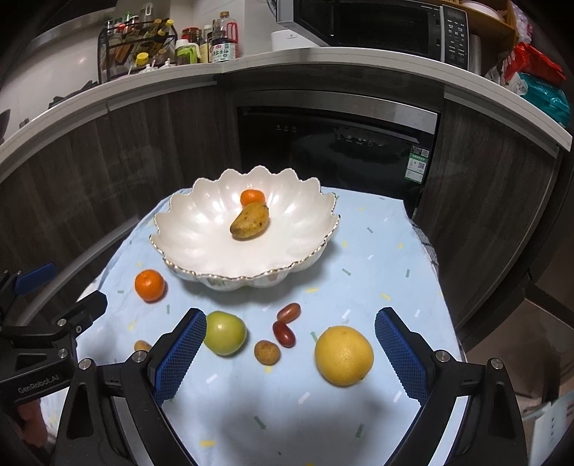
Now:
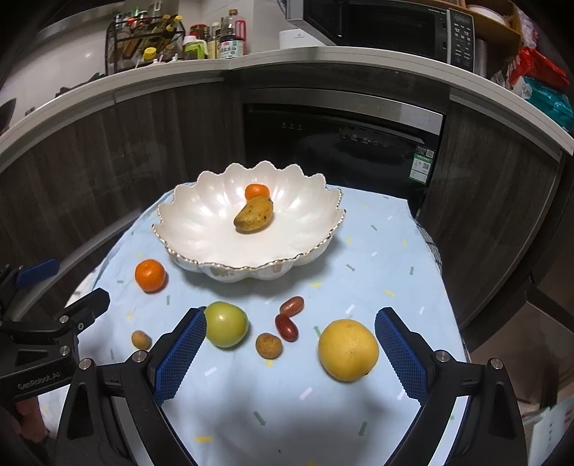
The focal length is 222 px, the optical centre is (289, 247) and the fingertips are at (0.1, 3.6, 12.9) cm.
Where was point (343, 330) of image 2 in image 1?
[338, 337]
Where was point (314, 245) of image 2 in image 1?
[308, 252]
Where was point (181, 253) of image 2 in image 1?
[179, 264]
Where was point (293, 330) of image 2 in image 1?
[290, 336]
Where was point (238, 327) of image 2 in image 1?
[237, 335]
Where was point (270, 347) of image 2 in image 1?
[268, 353]
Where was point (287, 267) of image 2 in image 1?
[282, 275]
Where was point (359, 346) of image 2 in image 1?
[353, 353]
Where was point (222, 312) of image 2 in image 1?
[221, 321]
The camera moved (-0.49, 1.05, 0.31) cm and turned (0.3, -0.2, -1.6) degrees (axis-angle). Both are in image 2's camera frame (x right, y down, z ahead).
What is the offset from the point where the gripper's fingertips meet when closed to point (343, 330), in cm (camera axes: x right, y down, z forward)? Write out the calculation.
Same point in image 1: (338, 337)
Lens distortion: too large to triangulate
Depth by eye ≈ 17.9 cm
Right of the camera ≈ 4.6 cm
Down from the camera ≈ 7.2 cm
Offset = (right, down, depth) − fingertips = (4.6, 7.2, 17.9) − (0.1, 3.6, 12.9) = (4.5, 3.6, 5.0) cm
Is that point where the fingertips would close? no
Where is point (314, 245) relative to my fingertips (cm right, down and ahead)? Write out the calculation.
Same point in image 1: (308, 252)
Lens distortion: small
Corrected for the turn = (308, 252) rotated by (-0.3, 0.2, 1.6) degrees = (309, 254)
Shift in y = 254 − 245 = 9 px, too small to triangulate
Depth by eye ≈ 30.1 cm
Right of the camera = (x − centre x) × depth / focal length = (314 − 289) × 30.1 / 222 = 3.4 cm
Down from the camera = (y − centre y) × depth / focal length = (245 − 247) × 30.1 / 222 = -0.3 cm
Offset = (right, down, depth) − fingertips = (3.4, -0.3, 30.1) − (0.1, 3.6, 12.9) = (3.3, -3.9, 17.2) cm
Is that point where the fingertips would close? no
